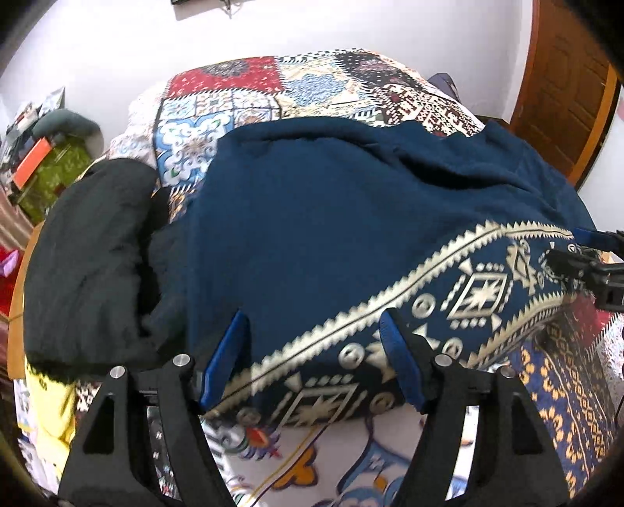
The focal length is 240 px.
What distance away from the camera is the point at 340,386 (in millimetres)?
102

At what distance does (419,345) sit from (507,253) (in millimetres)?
89

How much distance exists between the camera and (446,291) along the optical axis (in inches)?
4.30

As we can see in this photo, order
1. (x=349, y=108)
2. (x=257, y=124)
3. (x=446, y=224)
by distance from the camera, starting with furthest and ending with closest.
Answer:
(x=349, y=108), (x=257, y=124), (x=446, y=224)

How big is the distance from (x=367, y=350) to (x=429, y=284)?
0.046 m

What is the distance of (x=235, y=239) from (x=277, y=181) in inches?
1.93

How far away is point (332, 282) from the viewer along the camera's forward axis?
12.3 centimetres

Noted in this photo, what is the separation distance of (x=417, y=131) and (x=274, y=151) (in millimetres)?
118

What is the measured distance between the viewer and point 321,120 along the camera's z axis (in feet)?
0.571

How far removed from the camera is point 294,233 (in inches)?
5.33

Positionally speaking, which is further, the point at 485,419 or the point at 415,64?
the point at 415,64

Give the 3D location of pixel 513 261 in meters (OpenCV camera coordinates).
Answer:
(0.122, 0.006, 0.107)

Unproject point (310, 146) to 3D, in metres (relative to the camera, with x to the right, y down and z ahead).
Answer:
(-0.002, -0.079, 0.167)

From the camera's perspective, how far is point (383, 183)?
14.2cm

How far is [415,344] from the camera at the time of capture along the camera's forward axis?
79 millimetres

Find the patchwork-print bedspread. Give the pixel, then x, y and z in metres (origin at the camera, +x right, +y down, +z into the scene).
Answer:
[218, 101], at (-0.166, -0.265, 0.341)

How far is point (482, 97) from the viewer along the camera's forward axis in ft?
3.909

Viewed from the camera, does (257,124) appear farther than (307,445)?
Yes
